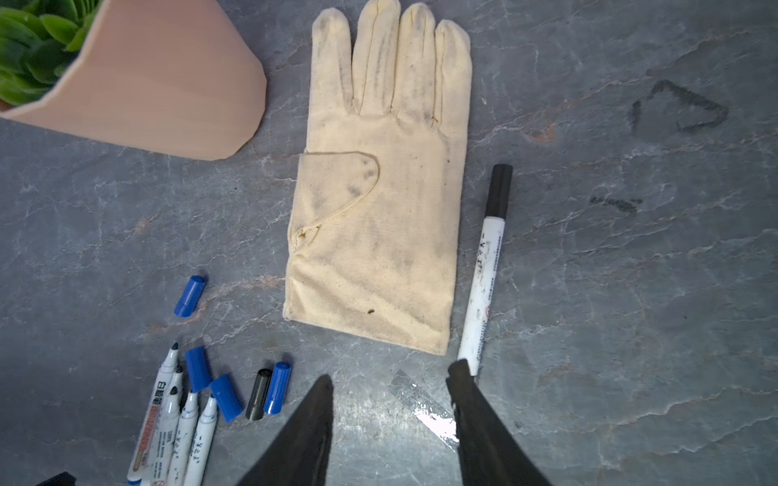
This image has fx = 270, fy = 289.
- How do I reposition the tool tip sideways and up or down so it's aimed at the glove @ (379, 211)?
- left 0.3 inches, up 0.3 inches
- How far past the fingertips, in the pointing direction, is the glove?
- 5.2 inches
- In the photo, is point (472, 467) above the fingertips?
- no
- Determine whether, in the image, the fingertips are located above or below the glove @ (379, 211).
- below
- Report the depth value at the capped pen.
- 7.0 inches
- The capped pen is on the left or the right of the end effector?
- right
